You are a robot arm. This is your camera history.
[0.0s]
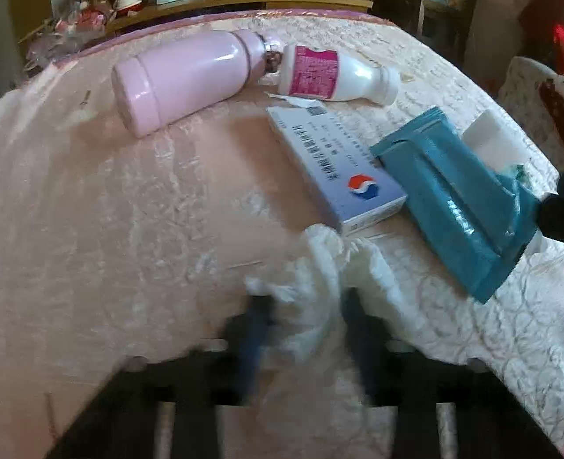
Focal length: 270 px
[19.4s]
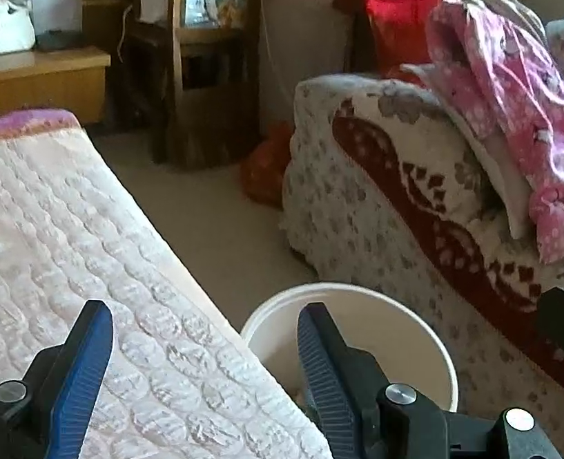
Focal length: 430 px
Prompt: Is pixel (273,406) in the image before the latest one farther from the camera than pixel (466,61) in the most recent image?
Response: nope

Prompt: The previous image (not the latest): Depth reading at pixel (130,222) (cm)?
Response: 16 cm

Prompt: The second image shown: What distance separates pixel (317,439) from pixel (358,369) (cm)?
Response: 22 cm

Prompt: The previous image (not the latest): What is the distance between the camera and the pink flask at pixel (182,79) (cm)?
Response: 17 cm

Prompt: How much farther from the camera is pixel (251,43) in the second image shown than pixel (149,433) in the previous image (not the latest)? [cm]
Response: 147 cm

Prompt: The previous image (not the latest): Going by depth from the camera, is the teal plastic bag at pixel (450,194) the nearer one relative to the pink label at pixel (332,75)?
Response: yep

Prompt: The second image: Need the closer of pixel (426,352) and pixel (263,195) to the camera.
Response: pixel (426,352)

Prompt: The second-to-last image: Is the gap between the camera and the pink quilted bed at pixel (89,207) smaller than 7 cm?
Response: nope

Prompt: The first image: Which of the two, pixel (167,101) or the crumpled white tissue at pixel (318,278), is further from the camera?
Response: pixel (167,101)

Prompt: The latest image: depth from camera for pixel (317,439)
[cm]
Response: 28 cm

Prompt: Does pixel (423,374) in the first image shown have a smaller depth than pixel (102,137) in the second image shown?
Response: yep

